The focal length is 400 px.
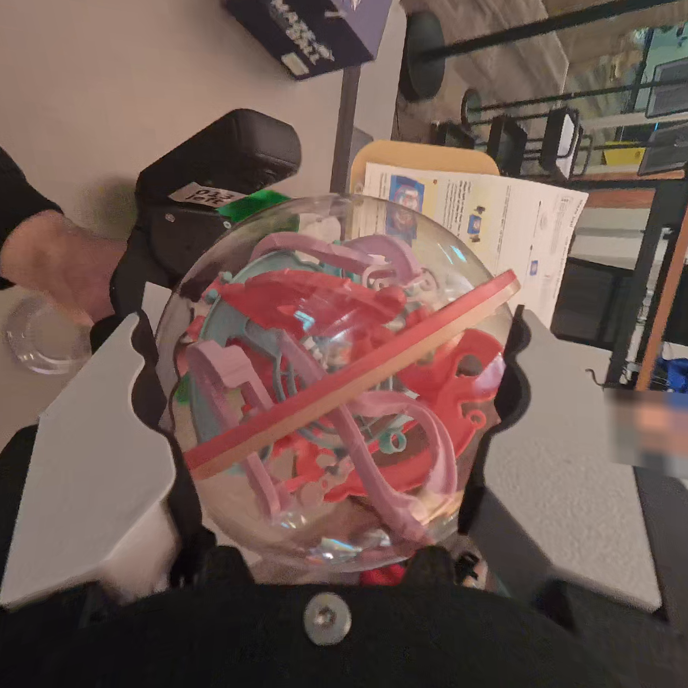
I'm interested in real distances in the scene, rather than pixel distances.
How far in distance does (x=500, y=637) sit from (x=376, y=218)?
13.5cm

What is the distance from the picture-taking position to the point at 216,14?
1.820ft

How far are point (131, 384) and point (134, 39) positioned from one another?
0.591 metres

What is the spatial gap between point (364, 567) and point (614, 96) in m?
6.074

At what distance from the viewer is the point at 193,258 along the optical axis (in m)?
0.233

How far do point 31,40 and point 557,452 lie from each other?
0.607 meters

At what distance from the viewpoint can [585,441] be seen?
81 mm

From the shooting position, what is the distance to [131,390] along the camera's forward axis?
0.089 m

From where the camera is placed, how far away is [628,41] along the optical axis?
339.5 cm

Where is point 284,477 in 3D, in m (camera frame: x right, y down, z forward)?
(-0.019, 0.042, 0.127)

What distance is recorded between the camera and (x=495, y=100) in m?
2.805

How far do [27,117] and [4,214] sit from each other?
0.277m

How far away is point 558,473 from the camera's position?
0.243 feet

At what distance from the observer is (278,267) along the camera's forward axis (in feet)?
0.467

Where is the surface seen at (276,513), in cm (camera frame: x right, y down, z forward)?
(-2.2, 5.4, 12.9)

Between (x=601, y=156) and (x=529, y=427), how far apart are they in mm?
5036

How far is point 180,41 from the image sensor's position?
0.526 metres

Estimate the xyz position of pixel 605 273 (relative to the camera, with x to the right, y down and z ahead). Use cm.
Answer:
(139.5, -38.1, 220.3)
